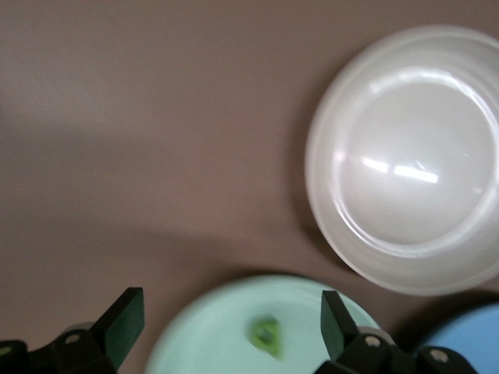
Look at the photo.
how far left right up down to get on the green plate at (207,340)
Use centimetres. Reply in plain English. Correction is 2.6 cm left and 6.7 cm down.
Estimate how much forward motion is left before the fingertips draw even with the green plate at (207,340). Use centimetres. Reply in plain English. 7.4 cm forward.
